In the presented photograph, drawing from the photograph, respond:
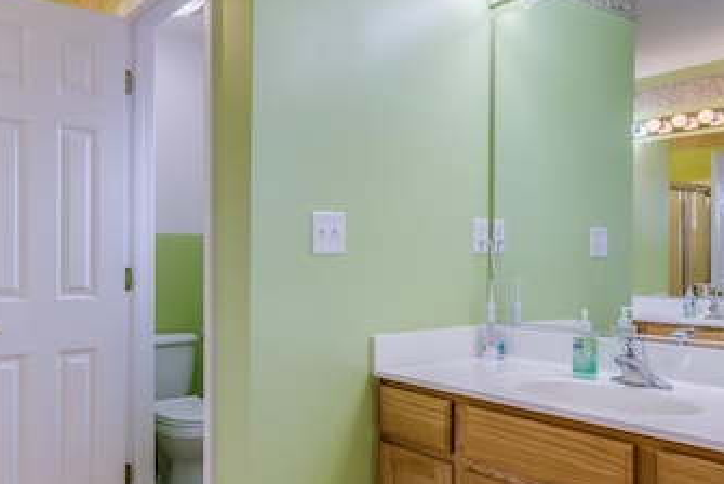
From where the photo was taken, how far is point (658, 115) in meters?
2.07

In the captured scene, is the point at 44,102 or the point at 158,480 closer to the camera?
the point at 44,102

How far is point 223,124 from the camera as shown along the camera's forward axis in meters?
1.77

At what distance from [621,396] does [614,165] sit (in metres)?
0.76

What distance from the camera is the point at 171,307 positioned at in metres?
3.42

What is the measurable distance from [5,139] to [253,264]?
1.02 metres

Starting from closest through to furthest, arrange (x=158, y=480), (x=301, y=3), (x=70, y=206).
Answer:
(x=301, y=3), (x=70, y=206), (x=158, y=480)

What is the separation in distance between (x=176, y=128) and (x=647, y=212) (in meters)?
2.43

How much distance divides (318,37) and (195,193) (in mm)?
1970

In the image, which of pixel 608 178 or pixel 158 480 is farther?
pixel 158 480

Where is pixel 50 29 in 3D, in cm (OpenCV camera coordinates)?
(-106, -73, 209)

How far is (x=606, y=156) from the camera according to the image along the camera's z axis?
219 centimetres

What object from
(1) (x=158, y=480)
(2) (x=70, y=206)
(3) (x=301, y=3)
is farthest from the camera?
(1) (x=158, y=480)

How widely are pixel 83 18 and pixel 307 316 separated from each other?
1.35 m

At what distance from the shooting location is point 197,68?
3.63 meters

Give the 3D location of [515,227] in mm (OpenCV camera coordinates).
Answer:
(496, -44, 2283)

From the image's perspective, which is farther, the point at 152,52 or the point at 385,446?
the point at 152,52

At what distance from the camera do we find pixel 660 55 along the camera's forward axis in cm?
208

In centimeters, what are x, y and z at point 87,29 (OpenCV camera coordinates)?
(-97, -75, 218)

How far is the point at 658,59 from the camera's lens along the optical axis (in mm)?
2088

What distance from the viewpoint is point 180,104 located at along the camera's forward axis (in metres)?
3.55

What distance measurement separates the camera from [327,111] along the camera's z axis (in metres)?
1.83

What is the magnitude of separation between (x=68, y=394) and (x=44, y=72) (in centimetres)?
111
